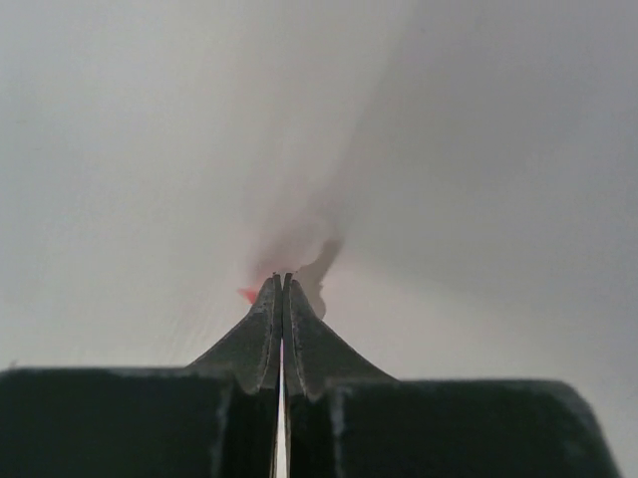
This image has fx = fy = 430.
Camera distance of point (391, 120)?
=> roughly 19.2 centimeters
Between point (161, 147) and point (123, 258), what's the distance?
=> roughly 5.8 centimeters
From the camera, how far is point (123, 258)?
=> roughly 20.7 centimeters
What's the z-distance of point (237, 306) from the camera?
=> roughly 20.3 centimeters
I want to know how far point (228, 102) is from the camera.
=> roughly 19.7 centimeters
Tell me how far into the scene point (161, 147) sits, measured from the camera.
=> roughly 20.1 centimeters
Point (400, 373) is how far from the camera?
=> roughly 19.9 centimeters
